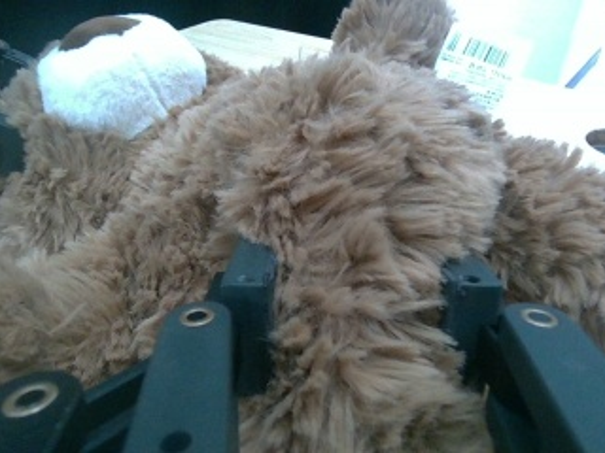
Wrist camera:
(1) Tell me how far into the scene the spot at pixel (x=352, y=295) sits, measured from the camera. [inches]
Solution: Along the camera's viewing axis, the spot at pixel (x=352, y=295) is 3.2 inches out.
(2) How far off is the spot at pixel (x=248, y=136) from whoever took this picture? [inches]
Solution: From the viewpoint of this photo, the spot at pixel (x=248, y=136) is 3.8 inches away.
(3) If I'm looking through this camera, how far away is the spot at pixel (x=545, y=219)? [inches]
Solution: From where the picture was taken, the spot at pixel (x=545, y=219) is about 3.7 inches away.
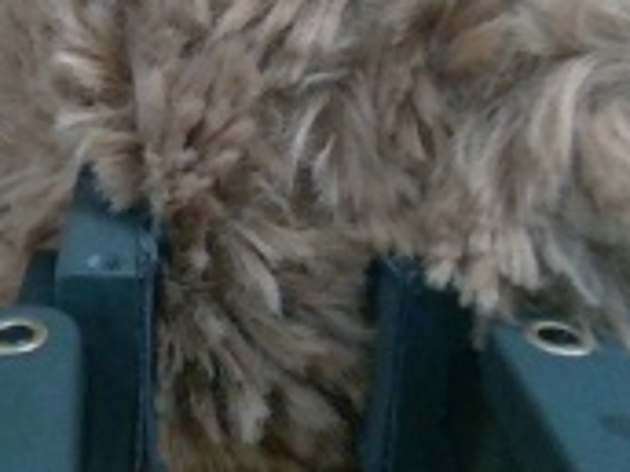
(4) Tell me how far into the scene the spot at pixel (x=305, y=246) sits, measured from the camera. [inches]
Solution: Along the camera's viewing axis, the spot at pixel (x=305, y=246) is 3.2 inches out.
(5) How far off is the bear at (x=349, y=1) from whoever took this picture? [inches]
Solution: From the viewpoint of this photo, the bear at (x=349, y=1) is 3.1 inches away.
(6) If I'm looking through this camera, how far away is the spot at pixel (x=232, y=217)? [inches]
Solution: From where the picture was taken, the spot at pixel (x=232, y=217) is about 3.1 inches away.
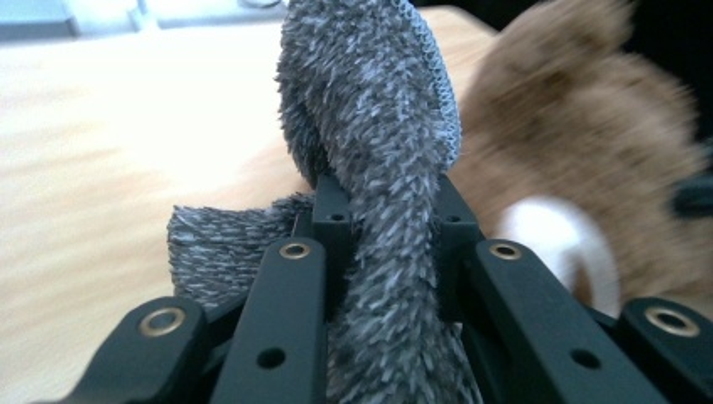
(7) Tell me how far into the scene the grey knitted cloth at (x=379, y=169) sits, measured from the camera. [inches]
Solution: Along the camera's viewing axis, the grey knitted cloth at (x=379, y=169) is 3.5 inches out.
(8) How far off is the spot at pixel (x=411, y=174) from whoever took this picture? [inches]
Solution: From the viewpoint of this photo, the spot at pixel (x=411, y=174) is 3.5 inches away.
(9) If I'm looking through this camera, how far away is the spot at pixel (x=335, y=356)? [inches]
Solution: From where the picture was taken, the spot at pixel (x=335, y=356) is about 3.1 inches away.
